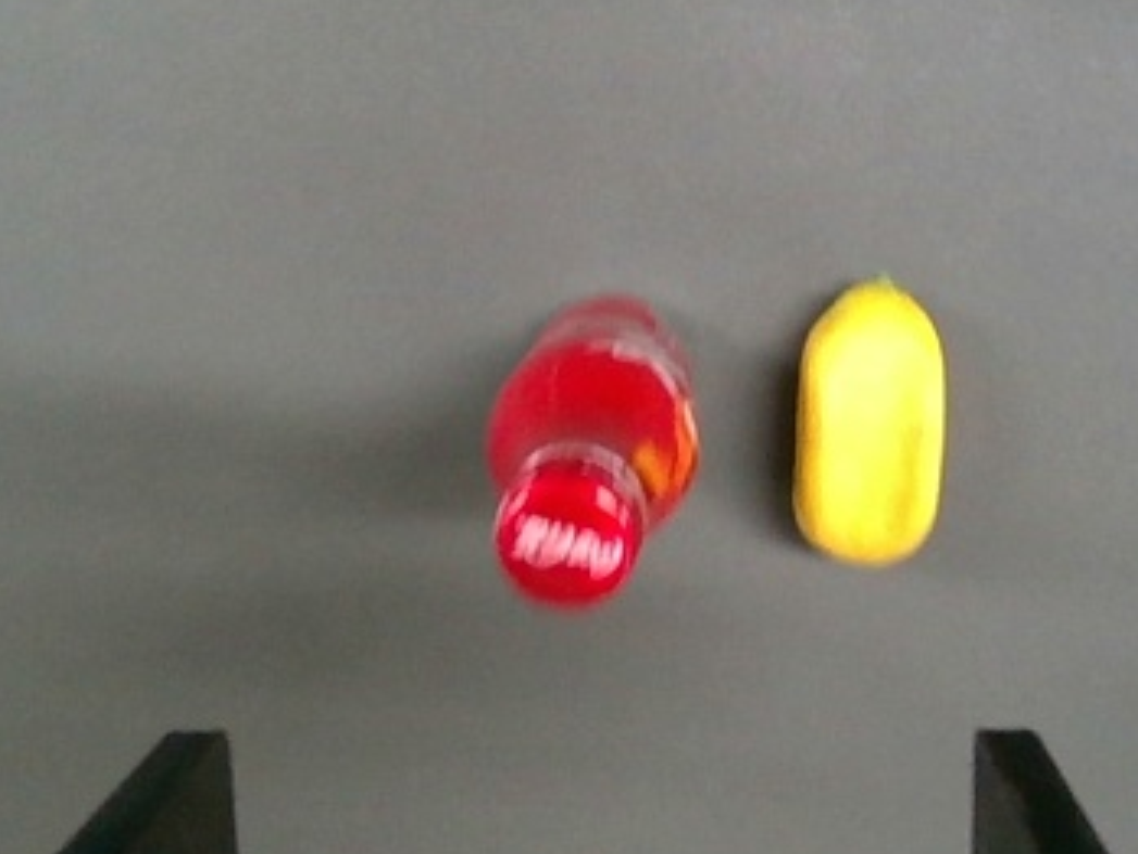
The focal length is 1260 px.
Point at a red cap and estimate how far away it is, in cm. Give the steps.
Position in the image: (569, 532)
Opposite edges: (497, 532), (640, 532)
Size in the image = 640 - 497 = 143 px
Real size ≈ 2.7 cm
Depth = focal length × real size / size in the image = 1260 × 2.7 / 143 = 23.8 cm
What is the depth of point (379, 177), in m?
0.403
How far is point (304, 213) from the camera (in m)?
0.405
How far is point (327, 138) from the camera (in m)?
0.402
